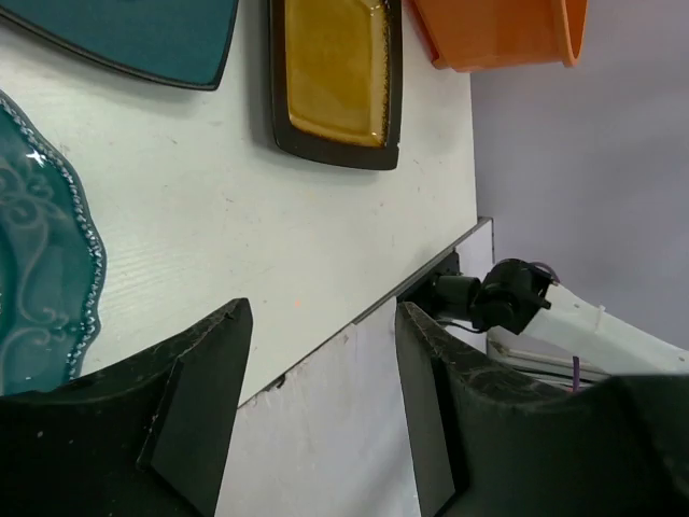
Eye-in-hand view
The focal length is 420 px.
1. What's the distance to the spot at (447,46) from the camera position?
Depth: 51.6 cm.
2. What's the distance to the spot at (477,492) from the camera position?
Depth: 6.7 cm.
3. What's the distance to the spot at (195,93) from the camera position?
Depth: 27.6 cm.
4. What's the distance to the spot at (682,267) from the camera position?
Depth: 66.6 cm.
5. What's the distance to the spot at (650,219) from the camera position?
Depth: 66.6 cm.
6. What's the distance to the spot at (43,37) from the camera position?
Depth: 19.1 cm.
